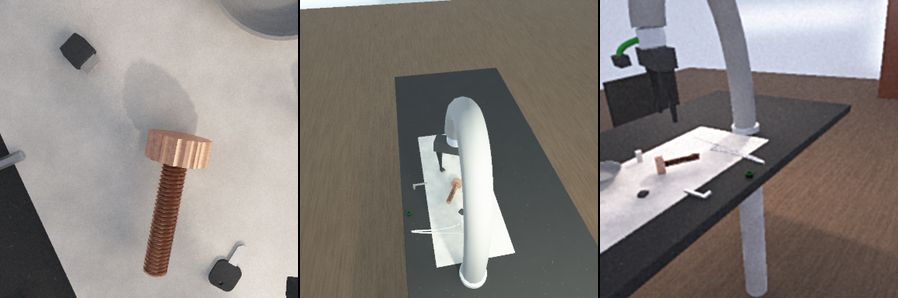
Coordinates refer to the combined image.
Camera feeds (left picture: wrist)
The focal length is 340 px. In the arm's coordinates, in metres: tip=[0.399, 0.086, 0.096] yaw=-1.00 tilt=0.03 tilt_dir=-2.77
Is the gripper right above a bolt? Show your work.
Bolt: at (169, 189)
Spot straight below the gripper: (171, 200)
Offset right in the image: about -0.002 m
Offset up in the image: about 0.008 m
Image right, in the arm's axes = (cos(yaw), sin(yaw)) = (cos(-1.00), sin(-1.00)) = (0.540, -0.841)
Image up, in the arm's axes = (-sin(yaw), cos(yaw)) = (0.841, 0.540)
Move = offset right * image right + offset up * image up = -0.002 * (0.540, -0.841) + 0.008 * (0.841, 0.540) = (0.006, 0.006) m
Goal = tip + move = (0.399, 0.086) + (0.006, 0.006) = (0.405, 0.092) m
Length of the move = sqrt(0.006^2 + 0.006^2) = 0.008 m
Lined up (within 0.02 m)? 0.008 < 0.02, so yes
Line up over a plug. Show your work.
Plug: at (80, 53)
Spot straight below the gripper: (171, 200)
Offset right in the image: about -0.072 m
Offset up in the image: about 0.108 m
Image right, in the arm's axes = (cos(yaw), sin(yaw)) = (cos(-1.00), sin(-1.00)) = (0.540, -0.841)
Image up, in the arm's axes = (-sin(yaw), cos(yaw)) = (0.841, 0.540)
Move = offset right * image right + offset up * image up = -0.072 * (0.540, -0.841) + 0.108 * (0.841, 0.540) = (0.052, 0.119) m
Goal = tip + move = (0.399, 0.086) + (0.052, 0.119) = (0.451, 0.205) m
Length of the move = sqrt(0.052^2 + 0.119^2) = 0.130 m
Lined up before the move (within 0.02 m)? 0.130 >= 0.02, so no
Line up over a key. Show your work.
Key: at (227, 271)
Spot straight below the gripper: (171, 200)
Offset right in the image: about 0.050 m
Offset up in the image: about -0.069 m
Image right, in the arm's axes = (cos(yaw), sin(yaw)) = (cos(-1.00), sin(-1.00)) = (0.540, -0.841)
Image up, in the arm's axes = (-sin(yaw), cos(yaw)) = (0.841, 0.540)
Move = offset right * image right + offset up * image up = 0.050 * (0.540, -0.841) + (-0.069) * (0.841, 0.540) = (-0.031, -0.079) m
Goal = tip + move = (0.399, 0.086) + (-0.031, -0.079) = (0.368, 0.007) m
Length of the move = sqrt((-0.031)^2 + (-0.079)^2) = 0.085 m
Lined up before the move (within 0.02 m)? 0.085 >= 0.02, so no
